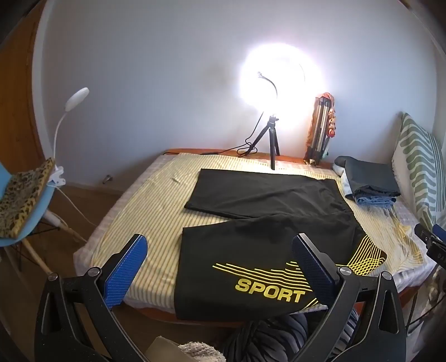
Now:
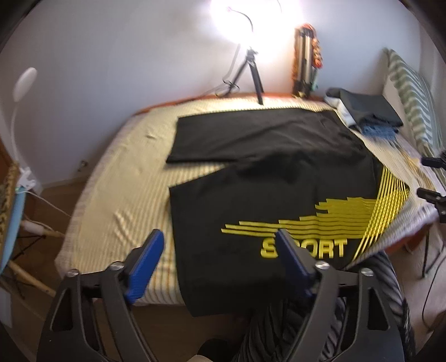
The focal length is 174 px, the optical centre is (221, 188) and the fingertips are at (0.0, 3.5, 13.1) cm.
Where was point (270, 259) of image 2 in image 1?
[241, 291]
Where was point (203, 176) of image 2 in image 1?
[210, 225]
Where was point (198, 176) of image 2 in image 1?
[206, 224]
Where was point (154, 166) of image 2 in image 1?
[174, 208]
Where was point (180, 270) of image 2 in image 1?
[177, 285]
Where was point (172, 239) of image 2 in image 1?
[177, 264]
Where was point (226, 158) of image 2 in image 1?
[230, 214]
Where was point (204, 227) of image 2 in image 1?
[201, 261]
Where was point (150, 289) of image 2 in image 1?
[153, 293]
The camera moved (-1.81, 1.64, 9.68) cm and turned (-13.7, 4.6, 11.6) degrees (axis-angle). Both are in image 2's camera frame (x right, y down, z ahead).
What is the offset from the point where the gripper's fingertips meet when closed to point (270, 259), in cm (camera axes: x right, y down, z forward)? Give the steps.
In image 1: (241, 291)
Lens distortion: too large to triangulate
Depth ~ 18.5 cm
Right of the camera ~ 5.7 cm
Down from the camera ~ 8.2 cm
From the fingertips = (right, down, depth) - fingertips = (5.7, 8.2, 18.5) - (0.0, 3.5, 13.1) = (5.7, 4.7, 5.4) cm
Would closing now pinch that exact spot? no
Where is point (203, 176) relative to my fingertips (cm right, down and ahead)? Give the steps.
In image 1: (210, 225)
Lens distortion: too large to triangulate
Depth ~ 27.2 cm
Right of the camera = (x - centre x) * depth / focal length = (203 - 221) * 27.2 / 174 = -2.8 cm
Down from the camera = (y - centre y) * depth / focal length = (176 - 188) * 27.2 / 174 = -1.9 cm
From the fingertips = (right, down, depth) - fingertips = (-2.8, -1.9, 27.2) - (0.0, 3.5, 13.1) = (-2.8, -5.4, 14.1) cm
Would closing now pinch that exact spot? no
